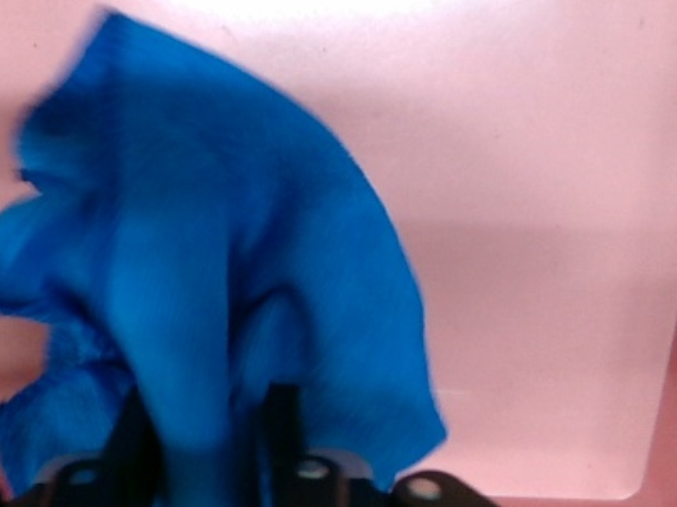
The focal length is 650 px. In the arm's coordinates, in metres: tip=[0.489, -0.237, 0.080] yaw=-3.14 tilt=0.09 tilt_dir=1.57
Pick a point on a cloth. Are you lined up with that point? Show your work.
Cloth: pixel (205, 252)
Going straight down, the gripper lands at: (212, 420)
Error right in the image ≈ -0.001 m
Error up in the image ≈ 0.045 m
Image right, in the arm's axes = (cos(yaw), sin(yaw)) = (cos(-3.14), sin(-3.14)) = (-1.000, -0.002)
Image up, in the arm's axes = (-sin(yaw), cos(yaw)) = (0.002, -1.000)
Move = error right * image right + error up * image up = -0.001 * (-1.000, -0.002) + 0.045 * (0.002, -1.000) = (0.001, -0.045) m
New position = tip + move = (0.489, -0.237) + (0.001, -0.045) = (0.490, -0.282) m
Distance to move = sqrt(0.001^2 + (-0.045)^2) = 0.045 m
Lined up (within 0.02 m)? 0.045 >= 0.02, so no
